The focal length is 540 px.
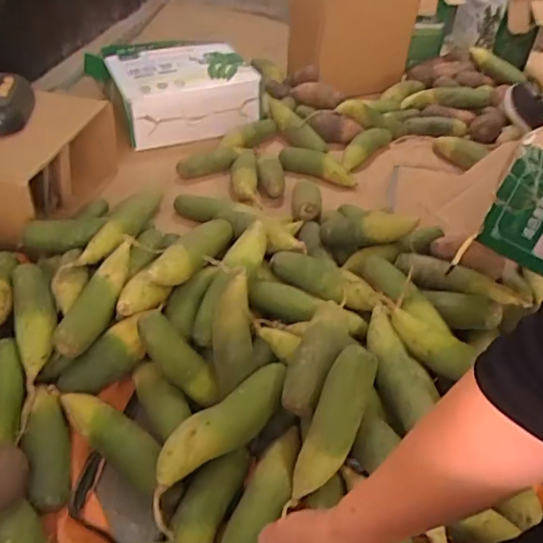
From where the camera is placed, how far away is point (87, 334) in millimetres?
755

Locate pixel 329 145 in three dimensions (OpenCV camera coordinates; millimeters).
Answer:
(154, -336, 1446)

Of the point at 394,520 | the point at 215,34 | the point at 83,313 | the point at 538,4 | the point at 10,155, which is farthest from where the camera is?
the point at 215,34

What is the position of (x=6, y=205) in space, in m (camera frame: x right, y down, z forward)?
(-0.502, -0.126, 1.014)

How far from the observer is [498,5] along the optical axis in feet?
6.043

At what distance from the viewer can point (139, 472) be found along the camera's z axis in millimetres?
674

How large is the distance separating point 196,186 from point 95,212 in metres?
0.280

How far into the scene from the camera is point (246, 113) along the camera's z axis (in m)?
1.474

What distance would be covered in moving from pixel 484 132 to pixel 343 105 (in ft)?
1.287

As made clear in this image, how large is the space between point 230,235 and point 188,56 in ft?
2.634

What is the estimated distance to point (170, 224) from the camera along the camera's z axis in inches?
46.26

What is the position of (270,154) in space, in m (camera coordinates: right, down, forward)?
(-0.003, -0.294, 1.360)

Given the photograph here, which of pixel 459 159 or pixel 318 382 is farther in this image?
pixel 459 159

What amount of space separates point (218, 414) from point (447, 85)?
1414 mm

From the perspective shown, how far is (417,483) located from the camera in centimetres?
36.8

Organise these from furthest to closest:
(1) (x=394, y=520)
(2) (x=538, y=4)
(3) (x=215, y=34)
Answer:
(3) (x=215, y=34)
(2) (x=538, y=4)
(1) (x=394, y=520)

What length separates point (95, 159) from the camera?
4.383 feet

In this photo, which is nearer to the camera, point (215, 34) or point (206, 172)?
point (206, 172)

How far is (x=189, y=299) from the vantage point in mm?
849

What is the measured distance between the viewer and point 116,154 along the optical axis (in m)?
1.362

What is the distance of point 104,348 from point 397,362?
411 mm

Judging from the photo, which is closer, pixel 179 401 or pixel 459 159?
pixel 179 401

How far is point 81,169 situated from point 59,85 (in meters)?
0.490
